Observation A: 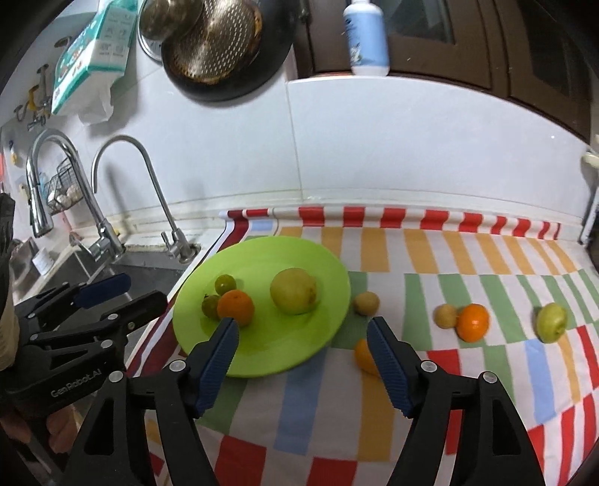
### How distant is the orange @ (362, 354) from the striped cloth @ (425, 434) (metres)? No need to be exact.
Taking depth into account, the striped cloth @ (425, 434) and the orange @ (362, 354) are 0.15 m apart.

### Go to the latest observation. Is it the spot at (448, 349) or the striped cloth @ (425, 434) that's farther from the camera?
When the spot at (448, 349) and the striped cloth @ (425, 434) are compared by camera distance, the farther is the spot at (448, 349).

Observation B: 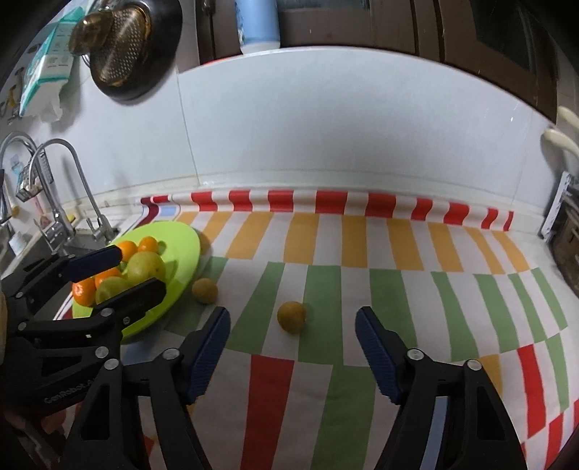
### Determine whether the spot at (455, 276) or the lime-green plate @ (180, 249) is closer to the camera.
Between the spot at (455, 276) and the lime-green plate @ (180, 249), the one that comes first in depth is the spot at (455, 276).

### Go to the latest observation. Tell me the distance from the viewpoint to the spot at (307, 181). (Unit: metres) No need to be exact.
The distance from the camera to the spot at (307, 181) is 0.33 m.

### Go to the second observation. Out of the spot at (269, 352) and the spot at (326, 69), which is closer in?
In the comparison between the spot at (269, 352) and the spot at (326, 69), the closer to the camera is the spot at (269, 352).

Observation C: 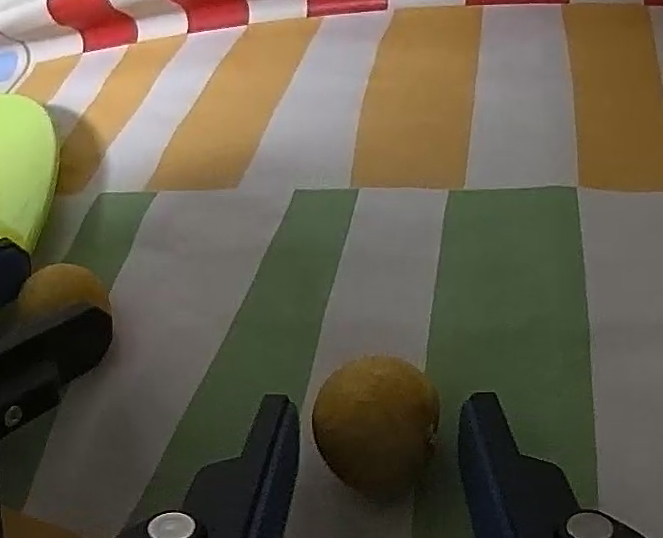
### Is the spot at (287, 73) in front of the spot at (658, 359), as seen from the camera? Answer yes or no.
No

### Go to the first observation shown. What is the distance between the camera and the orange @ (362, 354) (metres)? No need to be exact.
The camera's distance to the orange @ (362, 354) comes out to 0.19 m.

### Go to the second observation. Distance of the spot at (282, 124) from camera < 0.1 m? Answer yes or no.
No

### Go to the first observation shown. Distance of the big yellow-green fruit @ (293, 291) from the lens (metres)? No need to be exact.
The big yellow-green fruit @ (293, 291) sits 0.23 m from the camera.

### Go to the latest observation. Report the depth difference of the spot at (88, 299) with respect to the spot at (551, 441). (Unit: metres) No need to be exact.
The difference in camera distance, the spot at (88, 299) minus the spot at (551, 441), is 0.04 m.

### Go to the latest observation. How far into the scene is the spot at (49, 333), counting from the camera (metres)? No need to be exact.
The picture puts the spot at (49, 333) at a depth of 0.13 m.

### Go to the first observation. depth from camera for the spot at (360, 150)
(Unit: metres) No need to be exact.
The spot at (360, 150) is at a depth of 0.32 m.

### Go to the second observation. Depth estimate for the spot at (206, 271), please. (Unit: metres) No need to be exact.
The camera sees the spot at (206, 271) at a depth of 0.26 m.

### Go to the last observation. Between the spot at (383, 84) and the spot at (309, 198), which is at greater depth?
In terms of distance to the camera, between the spot at (383, 84) and the spot at (309, 198) the larger belongs to the spot at (383, 84).

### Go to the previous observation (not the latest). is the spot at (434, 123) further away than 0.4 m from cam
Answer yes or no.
No

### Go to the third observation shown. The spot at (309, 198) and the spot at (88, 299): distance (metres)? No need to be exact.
As the crow flies, the spot at (309, 198) to the spot at (88, 299) is 0.07 m.

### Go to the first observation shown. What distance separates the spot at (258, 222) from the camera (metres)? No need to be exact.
The range from the camera to the spot at (258, 222) is 0.42 m.

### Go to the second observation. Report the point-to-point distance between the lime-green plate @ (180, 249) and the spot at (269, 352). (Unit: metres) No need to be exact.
The direct distance between the lime-green plate @ (180, 249) and the spot at (269, 352) works out to 0.18 m.

